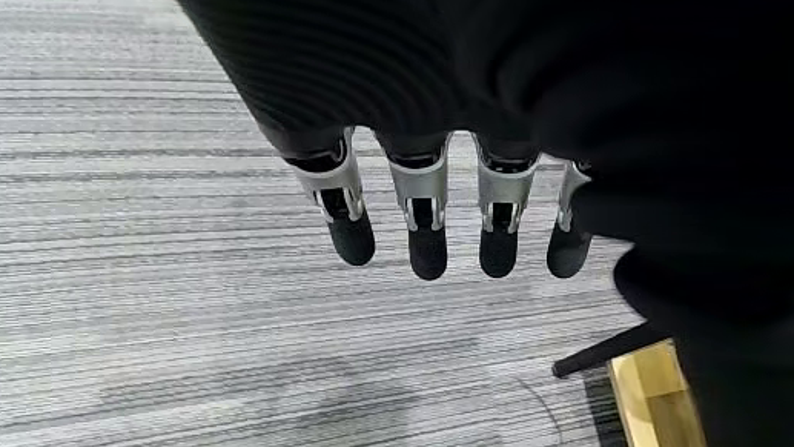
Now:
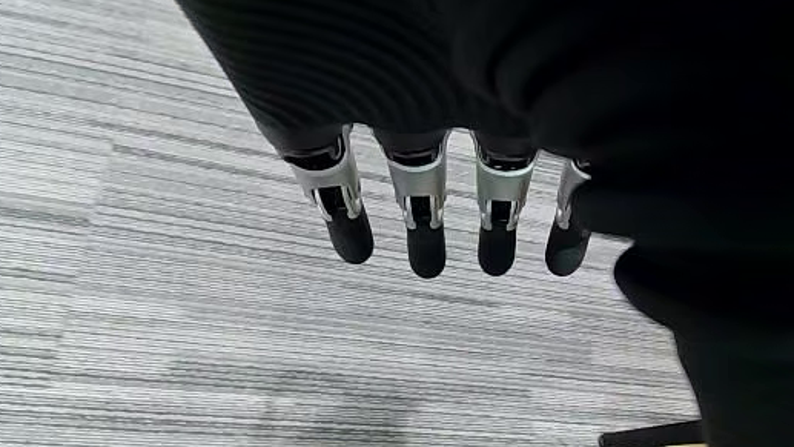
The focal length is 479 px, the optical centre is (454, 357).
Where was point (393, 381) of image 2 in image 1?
[340, 359]
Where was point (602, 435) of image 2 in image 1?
[554, 364]
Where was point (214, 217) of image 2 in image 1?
[106, 231]
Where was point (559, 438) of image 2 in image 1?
[515, 376]
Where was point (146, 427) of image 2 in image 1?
out of view
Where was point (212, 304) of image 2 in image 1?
[130, 322]
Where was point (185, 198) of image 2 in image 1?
[70, 217]
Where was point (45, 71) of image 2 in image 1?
out of view
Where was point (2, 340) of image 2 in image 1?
out of view
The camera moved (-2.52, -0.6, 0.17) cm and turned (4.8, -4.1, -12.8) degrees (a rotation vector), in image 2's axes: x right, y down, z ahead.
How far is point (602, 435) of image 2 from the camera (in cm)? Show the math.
Same point in image 1: (554, 364)
Lens distortion: small
With the camera's turn undone = (554, 364) rotated by (-4.8, 4.1, 12.8) degrees = (582, 431)
Shift in x = 582 - 602 = -20 px
Pixels from centre = 582 - 454 = 128 px
Depth = (focal length * move right - pixels from centre * move ahead) / shift = (479 * (-2.52) - 128 * 0.17) / (-20) = (-1207.08 - 21.76) / (-20) = -1228.84 / (-20) = 61.4 cm
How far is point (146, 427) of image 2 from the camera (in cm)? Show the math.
Same point in image 1: out of view, so can't triangulate
Depth ≈ 50.3 cm
